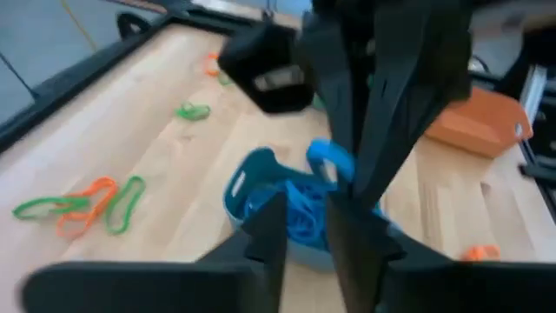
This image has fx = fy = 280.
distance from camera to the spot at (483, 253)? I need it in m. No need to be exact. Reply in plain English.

Relative to the camera, the spot at (483, 253) sits at a depth of 0.33 meters.

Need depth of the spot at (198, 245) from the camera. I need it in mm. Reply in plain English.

Looking through the camera, the spot at (198, 245) is about 306 millimeters away.

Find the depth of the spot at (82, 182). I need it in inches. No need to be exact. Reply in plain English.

Seen from the camera, the spot at (82, 182) lies at a depth of 13 inches.

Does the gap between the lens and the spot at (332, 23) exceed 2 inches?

Yes.

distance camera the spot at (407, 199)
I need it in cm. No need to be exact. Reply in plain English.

The camera is separated from the spot at (407, 199) by 38 centimeters.

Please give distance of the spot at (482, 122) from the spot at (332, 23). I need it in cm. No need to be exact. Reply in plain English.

Straight-line distance, the spot at (482, 122) to the spot at (332, 23): 50 centimeters.

